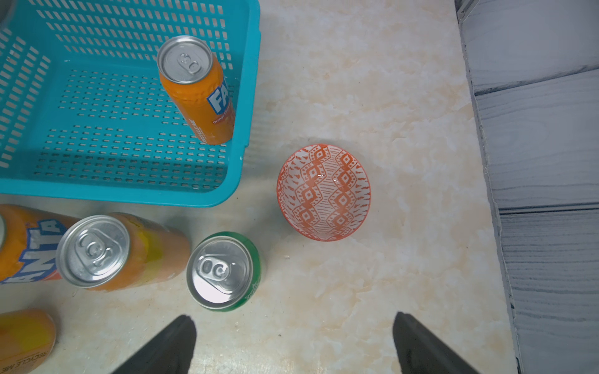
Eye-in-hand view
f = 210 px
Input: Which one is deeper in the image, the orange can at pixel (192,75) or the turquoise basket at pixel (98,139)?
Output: the turquoise basket
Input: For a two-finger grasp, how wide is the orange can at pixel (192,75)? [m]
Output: 0.06 m
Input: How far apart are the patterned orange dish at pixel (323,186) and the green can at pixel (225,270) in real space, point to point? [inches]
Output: 7 in
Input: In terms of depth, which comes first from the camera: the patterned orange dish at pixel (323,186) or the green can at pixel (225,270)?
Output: the green can
